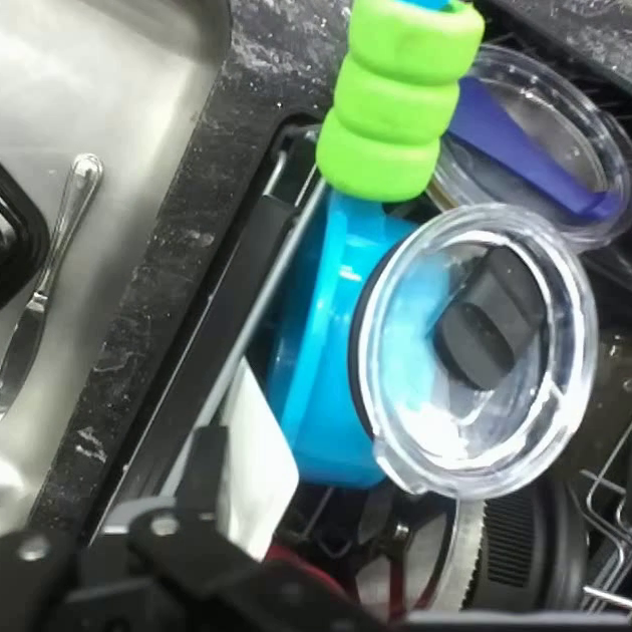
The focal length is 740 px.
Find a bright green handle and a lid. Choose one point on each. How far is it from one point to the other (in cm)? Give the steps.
Bright green handle: pixel (411, 43), depth ≈ 19.8 cm
Lid: pixel (474, 332), depth ≈ 22.8 cm
Gap across the image ≈ 8.0 cm
Depth gap = 22.8 - 19.8 = 3.0 cm
Straight-line distance = sqrt(gap across the image^2 + depth gap^2) = sqrt(8.0^2 + 3.0^2) = 8.5 cm
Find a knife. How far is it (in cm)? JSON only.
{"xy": [85, 169], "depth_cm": 52.2}
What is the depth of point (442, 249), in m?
0.221
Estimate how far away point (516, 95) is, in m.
0.274
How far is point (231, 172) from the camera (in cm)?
40.9
